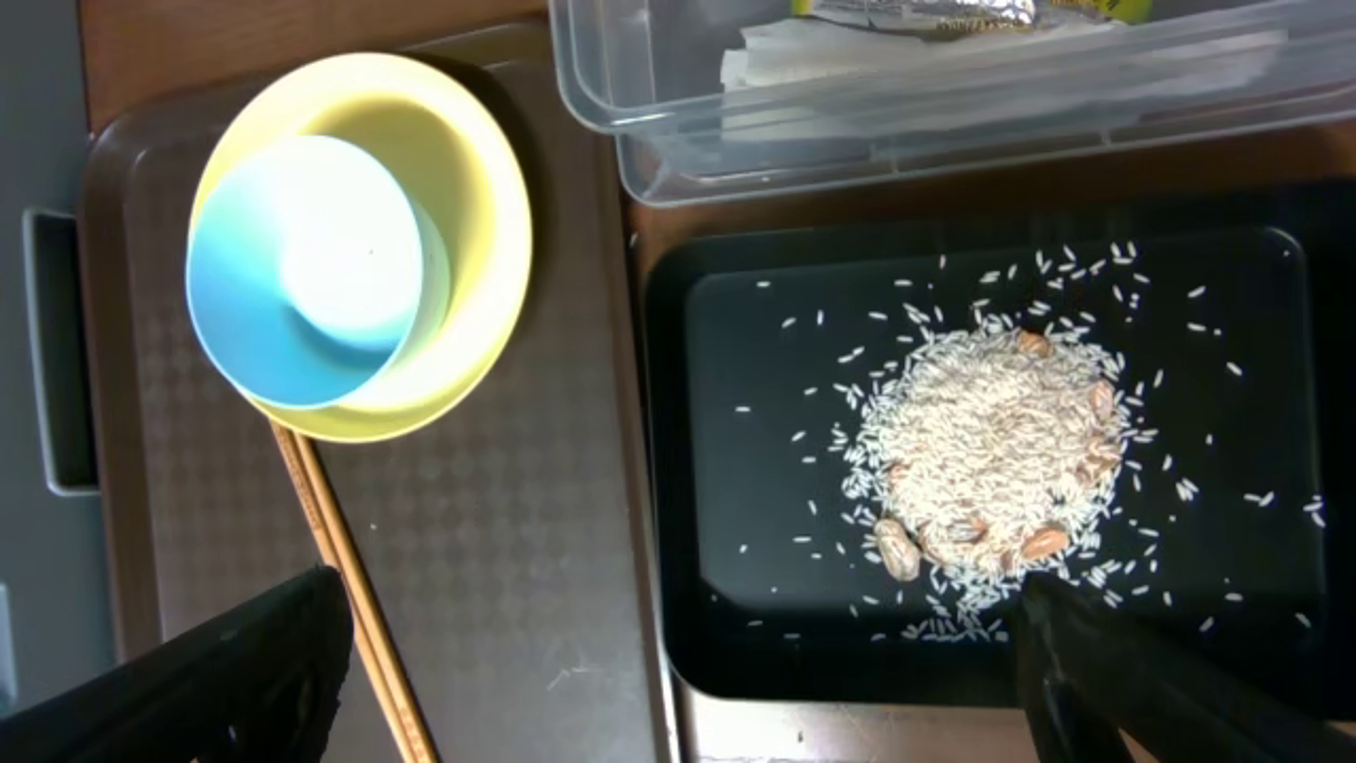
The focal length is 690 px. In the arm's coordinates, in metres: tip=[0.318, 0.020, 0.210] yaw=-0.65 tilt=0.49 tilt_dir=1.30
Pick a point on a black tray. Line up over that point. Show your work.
Black tray: at (1259, 244)
Where the gripper would land: (768, 466)
Error right in the picture ≈ 0.193 m
Error up in the picture ≈ 0.091 m
Picture right, in the arm's axes = (cos(yaw), sin(yaw)) = (cos(-0.65), sin(-0.65)) = (0.796, -0.605)
Picture up, in the arm's axes = (-sin(yaw), cos(yaw)) = (0.605, 0.796)
Move = error right × picture right + error up × picture up = 0.193 × (0.796, -0.605) + 0.091 × (0.605, 0.796) = (0.209, -0.044) m
Goal = tip + move = (0.318, 0.020) + (0.209, -0.044) = (0.527, -0.024) m
Distance to move = √(0.209² + (-0.044)²) = 0.214 m
Lined up before moving (within 0.02 m)? 0.214 ≥ 0.02, so no
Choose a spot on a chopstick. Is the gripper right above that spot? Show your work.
Chopstick: at (327, 522)
Where the gripper would land: (768, 466)
Error right in the picture ≈ -0.223 m
Error up in the picture ≈ -0.034 m
Picture right, in the arm's axes = (cos(yaw), sin(yaw)) = (cos(-0.65), sin(-0.65)) = (0.796, -0.605)
Picture up, in the arm's axes = (-sin(yaw), cos(yaw)) = (0.605, 0.796)
Move = error right × picture right + error up × picture up = -0.223 × (0.796, -0.605) + (-0.034) × (0.605, 0.796) = (-0.198, 0.108) m
Goal = tip + move = (0.318, 0.020) + (-0.198, 0.108) = (0.120, 0.128) m
Distance to move = √((-0.198)² + 0.108²) = 0.226 m
Lined up (within 0.02 m)? 0.226 ≥ 0.02, so no
